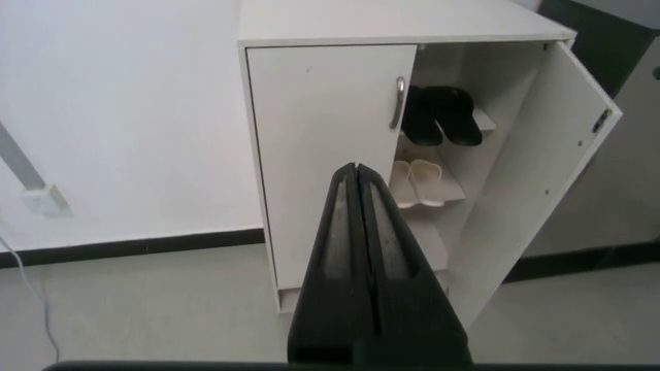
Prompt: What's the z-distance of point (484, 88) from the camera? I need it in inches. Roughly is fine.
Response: 29 in

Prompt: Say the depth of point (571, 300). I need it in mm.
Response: 1069 mm

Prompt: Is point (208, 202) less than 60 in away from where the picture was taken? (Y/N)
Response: Y

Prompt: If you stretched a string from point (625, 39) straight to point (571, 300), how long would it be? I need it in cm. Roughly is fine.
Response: 84 cm

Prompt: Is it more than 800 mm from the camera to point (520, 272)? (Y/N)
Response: Y

